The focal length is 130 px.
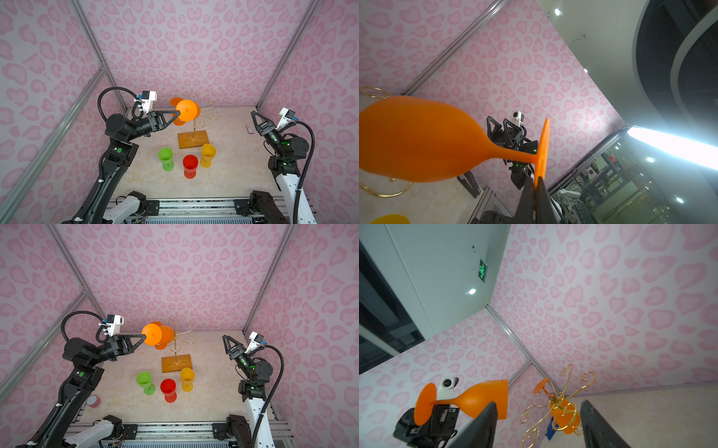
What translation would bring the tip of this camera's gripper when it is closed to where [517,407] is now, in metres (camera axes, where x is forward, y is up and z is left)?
(0.784, -0.414, 0.138)

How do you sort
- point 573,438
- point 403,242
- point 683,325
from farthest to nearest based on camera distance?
1. point 403,242
2. point 573,438
3. point 683,325

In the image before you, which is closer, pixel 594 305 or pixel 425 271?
pixel 594 305

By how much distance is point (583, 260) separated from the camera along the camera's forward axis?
48.6 cm

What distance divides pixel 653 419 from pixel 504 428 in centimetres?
76.5

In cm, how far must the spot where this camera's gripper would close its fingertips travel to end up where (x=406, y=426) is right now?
48.7

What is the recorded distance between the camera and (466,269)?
1.995 metres

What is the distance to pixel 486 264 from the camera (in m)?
1.892

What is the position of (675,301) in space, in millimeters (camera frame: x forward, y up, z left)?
(382, 100, -423)

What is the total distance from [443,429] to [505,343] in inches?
27.92

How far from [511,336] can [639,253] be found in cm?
86.8

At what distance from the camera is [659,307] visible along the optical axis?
41.2 centimetres

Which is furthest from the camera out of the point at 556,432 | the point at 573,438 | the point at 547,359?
the point at 547,359

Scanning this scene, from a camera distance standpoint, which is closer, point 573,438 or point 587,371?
point 573,438

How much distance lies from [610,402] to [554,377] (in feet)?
1.426

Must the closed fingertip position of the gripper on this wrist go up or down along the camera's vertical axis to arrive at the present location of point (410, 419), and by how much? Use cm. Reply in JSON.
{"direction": "down", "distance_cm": 17.0}

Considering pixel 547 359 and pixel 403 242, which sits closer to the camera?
pixel 547 359

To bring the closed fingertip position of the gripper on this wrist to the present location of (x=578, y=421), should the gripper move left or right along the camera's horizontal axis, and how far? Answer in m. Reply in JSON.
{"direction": "right", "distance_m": 0.129}

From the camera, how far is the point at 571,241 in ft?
1.574

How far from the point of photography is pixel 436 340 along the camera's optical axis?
0.809 metres

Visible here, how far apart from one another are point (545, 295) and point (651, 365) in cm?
55.5

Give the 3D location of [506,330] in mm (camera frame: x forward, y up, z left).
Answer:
(1028, 47, 251)

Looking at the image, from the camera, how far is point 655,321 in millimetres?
436

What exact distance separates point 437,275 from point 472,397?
212.8 cm

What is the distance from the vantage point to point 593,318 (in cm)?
57.4

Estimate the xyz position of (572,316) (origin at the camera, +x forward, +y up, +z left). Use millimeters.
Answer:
(634, 96, -178)

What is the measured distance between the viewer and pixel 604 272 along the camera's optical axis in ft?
1.516
